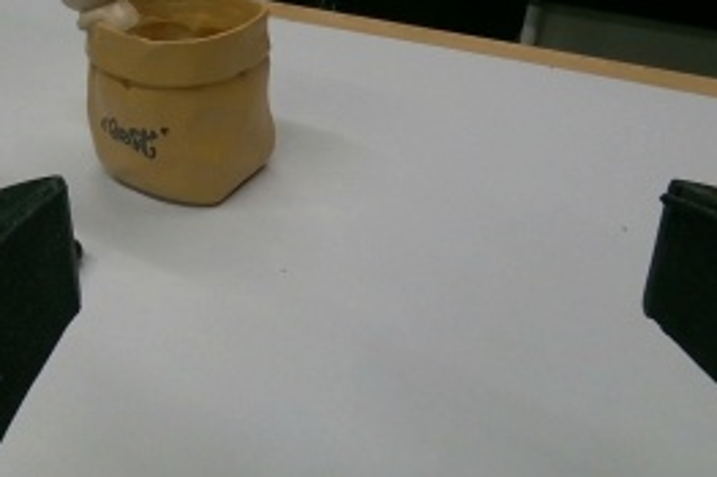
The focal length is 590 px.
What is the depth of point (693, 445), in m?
0.164
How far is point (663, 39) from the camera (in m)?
1.444
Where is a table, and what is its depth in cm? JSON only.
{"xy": [440, 287], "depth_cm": 21.9}
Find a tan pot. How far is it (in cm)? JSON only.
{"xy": [181, 99], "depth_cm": 23.2}
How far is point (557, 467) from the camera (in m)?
0.160
